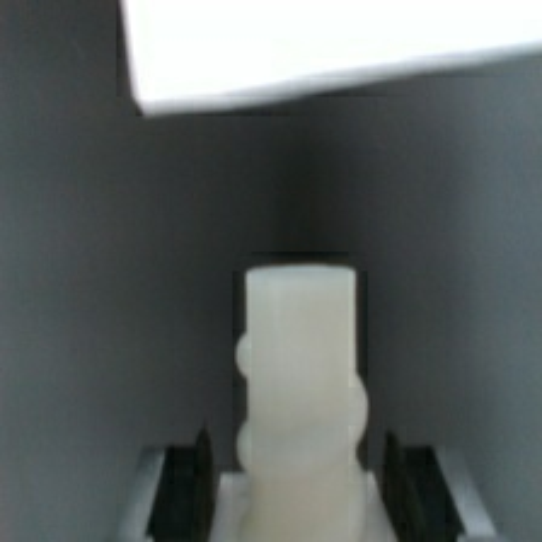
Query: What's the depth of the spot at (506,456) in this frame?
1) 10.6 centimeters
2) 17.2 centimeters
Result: 1
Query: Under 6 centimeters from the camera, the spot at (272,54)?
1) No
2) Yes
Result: 1
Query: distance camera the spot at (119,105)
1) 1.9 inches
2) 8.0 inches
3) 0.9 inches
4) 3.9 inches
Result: 4
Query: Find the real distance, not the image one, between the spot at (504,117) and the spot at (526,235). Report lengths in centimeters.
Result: 1.8 centimeters
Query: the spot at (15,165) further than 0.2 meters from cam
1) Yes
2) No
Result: 2
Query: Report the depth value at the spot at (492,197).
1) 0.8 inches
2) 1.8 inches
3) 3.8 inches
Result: 3
